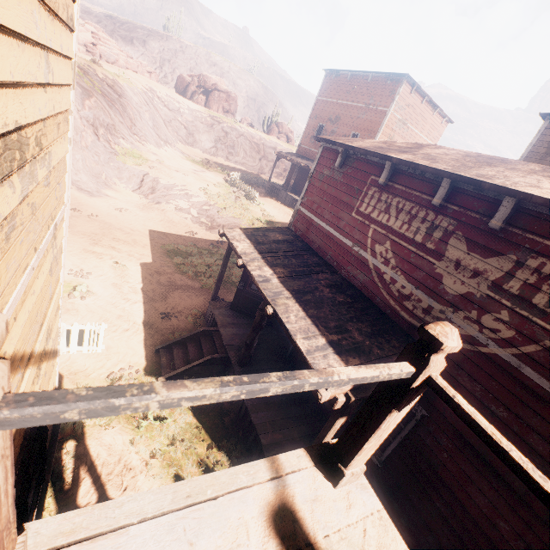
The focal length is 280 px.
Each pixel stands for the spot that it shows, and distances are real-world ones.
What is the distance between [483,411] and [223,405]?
229 inches

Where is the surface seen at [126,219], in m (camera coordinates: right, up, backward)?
(-8.28, 3.10, -15.36)

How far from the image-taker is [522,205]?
161 inches

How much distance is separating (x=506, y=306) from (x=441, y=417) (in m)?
2.16

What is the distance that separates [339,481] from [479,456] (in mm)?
4117

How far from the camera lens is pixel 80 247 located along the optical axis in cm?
1138

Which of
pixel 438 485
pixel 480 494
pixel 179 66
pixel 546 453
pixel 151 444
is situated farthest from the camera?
pixel 179 66

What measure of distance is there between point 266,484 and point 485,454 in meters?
4.44

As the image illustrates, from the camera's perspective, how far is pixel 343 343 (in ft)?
16.0

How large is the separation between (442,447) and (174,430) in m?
5.49

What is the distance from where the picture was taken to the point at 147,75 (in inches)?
1646

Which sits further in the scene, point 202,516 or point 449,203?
point 449,203

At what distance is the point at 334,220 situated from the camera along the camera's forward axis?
7.58m

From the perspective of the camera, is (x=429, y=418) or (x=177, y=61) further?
(x=177, y=61)

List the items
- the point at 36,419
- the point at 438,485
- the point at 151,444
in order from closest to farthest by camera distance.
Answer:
the point at 36,419 < the point at 438,485 < the point at 151,444

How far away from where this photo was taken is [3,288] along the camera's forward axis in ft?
5.09

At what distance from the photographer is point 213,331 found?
8.63 m

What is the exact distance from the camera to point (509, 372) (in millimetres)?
4031

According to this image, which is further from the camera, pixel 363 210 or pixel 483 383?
pixel 363 210

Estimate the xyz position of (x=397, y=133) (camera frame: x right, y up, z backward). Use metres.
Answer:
(9.22, 10.64, -20.70)

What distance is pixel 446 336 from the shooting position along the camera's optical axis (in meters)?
1.25

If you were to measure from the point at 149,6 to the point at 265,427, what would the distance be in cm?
11412

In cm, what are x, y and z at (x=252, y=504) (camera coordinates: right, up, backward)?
(-12, -119, -143)
